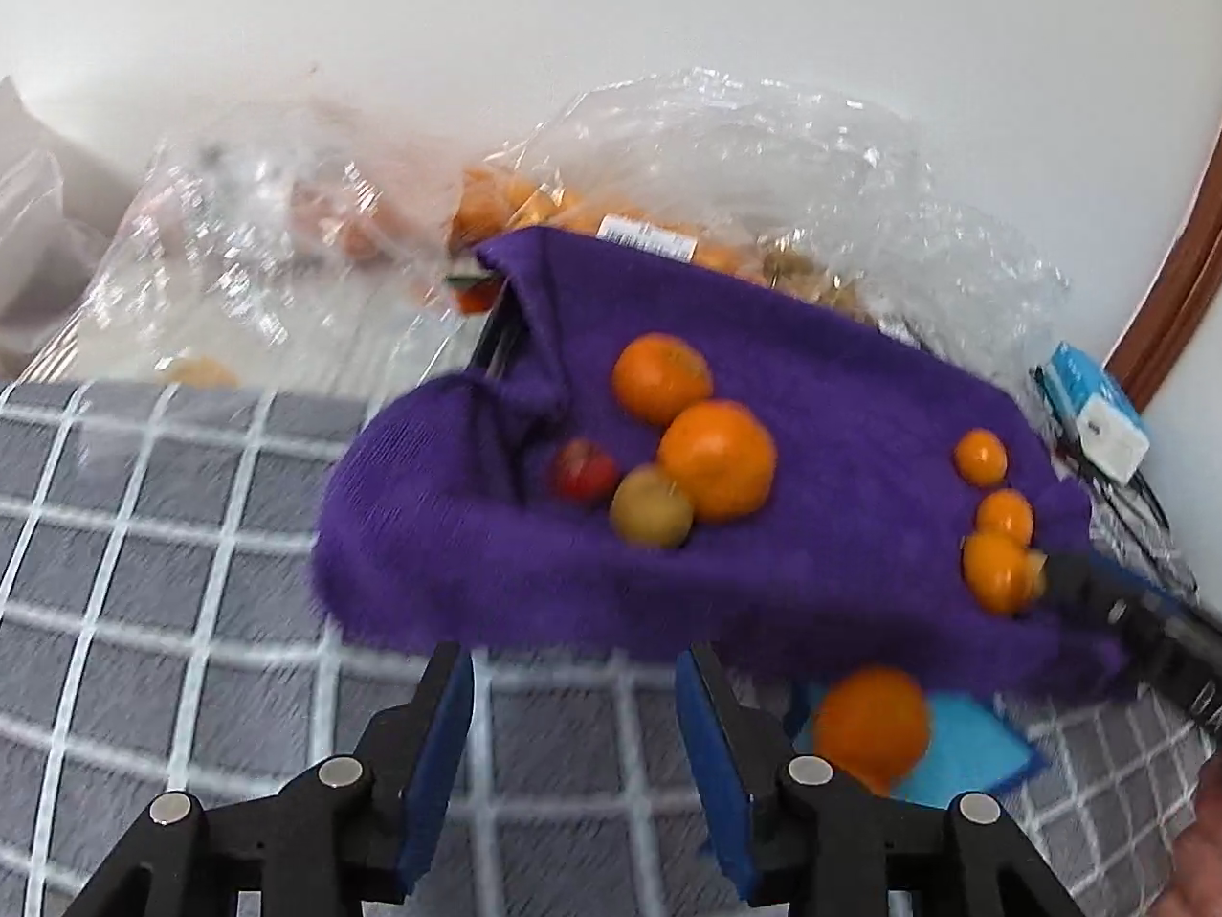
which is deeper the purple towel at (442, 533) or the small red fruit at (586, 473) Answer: The small red fruit is deeper.
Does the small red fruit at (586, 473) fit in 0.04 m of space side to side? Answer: yes
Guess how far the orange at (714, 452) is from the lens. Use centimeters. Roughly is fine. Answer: Around 19 cm.
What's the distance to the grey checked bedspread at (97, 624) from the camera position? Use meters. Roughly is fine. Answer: Estimated at 0.13 m.
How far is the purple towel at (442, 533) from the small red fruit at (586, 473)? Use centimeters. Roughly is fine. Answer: Estimated: 6 cm.
